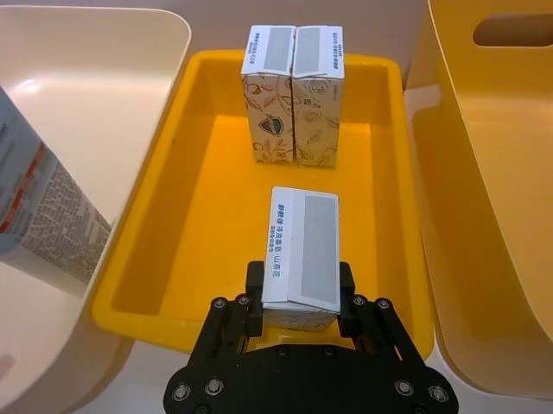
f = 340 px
Would the small yellow bin at (216, 224) be more than 18 cm from the camera in this shot?

yes

how far the held box at (303, 238) from the small yellow bin at (216, 224)
Give it in cm.

14.0

Are the camera and the held box at (303, 238) separated by more than 36 cm?

no

The point at (170, 159) — depth? Give it in cm.

24.4

Find the distance between the point at (470, 246) and the camera. Give it in cm.

17.7

